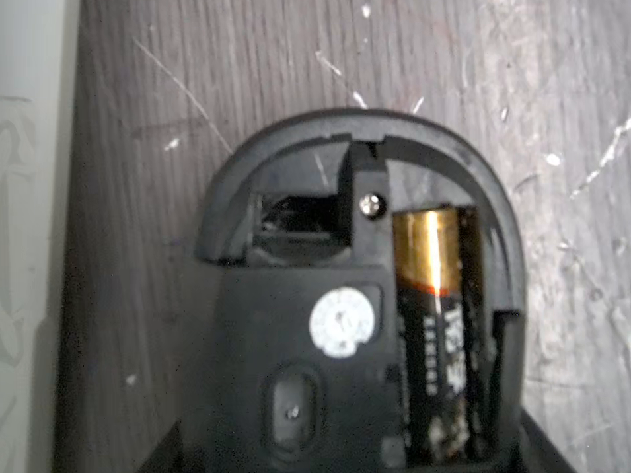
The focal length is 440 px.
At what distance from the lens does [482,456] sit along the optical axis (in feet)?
0.236

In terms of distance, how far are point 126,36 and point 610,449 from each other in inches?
5.49

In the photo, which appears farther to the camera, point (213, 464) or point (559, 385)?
point (559, 385)

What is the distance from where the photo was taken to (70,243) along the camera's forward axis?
4.03 inches

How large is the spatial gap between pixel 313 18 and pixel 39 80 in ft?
0.192

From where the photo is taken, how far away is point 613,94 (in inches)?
3.73

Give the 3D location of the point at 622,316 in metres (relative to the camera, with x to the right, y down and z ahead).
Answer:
(0.070, 0.017, 0.099)

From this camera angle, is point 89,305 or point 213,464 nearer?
point 213,464

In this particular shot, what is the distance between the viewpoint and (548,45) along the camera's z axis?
9.4cm

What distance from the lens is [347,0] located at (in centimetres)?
9.5

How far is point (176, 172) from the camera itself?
100 mm

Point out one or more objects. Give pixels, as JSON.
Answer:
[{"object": "mouse", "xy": [307, 351]}]

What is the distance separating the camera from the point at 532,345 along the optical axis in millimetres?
101

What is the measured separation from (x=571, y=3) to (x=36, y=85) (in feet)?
0.387

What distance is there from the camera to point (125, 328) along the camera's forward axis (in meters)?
0.104

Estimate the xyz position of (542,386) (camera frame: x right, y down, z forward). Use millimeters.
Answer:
(52, 31, 101)

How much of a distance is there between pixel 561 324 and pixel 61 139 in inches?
4.55
